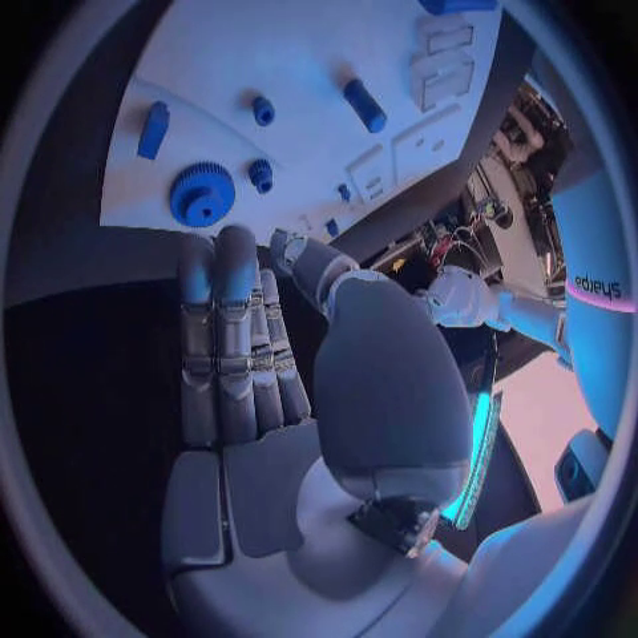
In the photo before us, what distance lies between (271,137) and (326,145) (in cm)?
6.1

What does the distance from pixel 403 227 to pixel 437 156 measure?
322 mm

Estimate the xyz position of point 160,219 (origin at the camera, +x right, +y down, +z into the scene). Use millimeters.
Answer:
(-150, -77, 127)

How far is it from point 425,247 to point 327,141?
1.712 metres

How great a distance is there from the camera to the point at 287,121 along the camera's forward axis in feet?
0.350

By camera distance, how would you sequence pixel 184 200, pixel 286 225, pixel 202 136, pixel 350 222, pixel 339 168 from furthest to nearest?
pixel 350 222 → pixel 286 225 → pixel 339 168 → pixel 184 200 → pixel 202 136

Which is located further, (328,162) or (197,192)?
(328,162)

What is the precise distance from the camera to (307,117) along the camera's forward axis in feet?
0.359

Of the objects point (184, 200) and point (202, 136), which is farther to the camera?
point (184, 200)

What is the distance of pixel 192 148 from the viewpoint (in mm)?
91

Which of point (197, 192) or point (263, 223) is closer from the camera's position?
point (197, 192)

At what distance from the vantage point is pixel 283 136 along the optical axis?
11.8 centimetres

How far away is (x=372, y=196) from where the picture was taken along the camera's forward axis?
268 mm

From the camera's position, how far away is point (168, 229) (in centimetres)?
14.3

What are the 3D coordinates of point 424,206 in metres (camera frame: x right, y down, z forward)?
(0.318, -0.257, 0.420)

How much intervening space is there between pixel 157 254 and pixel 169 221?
0.057 metres

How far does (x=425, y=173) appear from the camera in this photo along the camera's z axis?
0.851ft

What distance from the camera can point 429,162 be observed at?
226mm

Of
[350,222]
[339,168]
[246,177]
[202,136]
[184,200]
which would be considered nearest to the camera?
[202,136]

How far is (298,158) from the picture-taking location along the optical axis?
0.151m

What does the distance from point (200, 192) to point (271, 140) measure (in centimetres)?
6.8

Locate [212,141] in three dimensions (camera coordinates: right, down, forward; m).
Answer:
(-0.075, -0.105, 0.095)

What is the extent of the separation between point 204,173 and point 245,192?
5.8 centimetres
